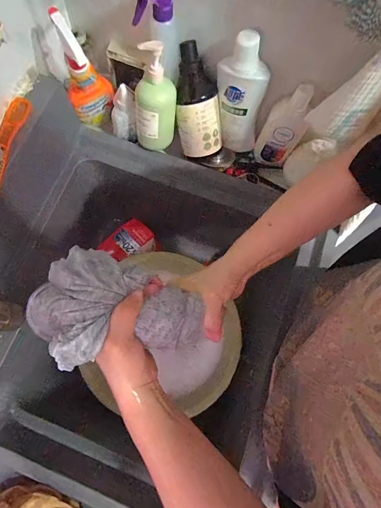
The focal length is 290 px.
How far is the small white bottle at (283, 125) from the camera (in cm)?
57.7
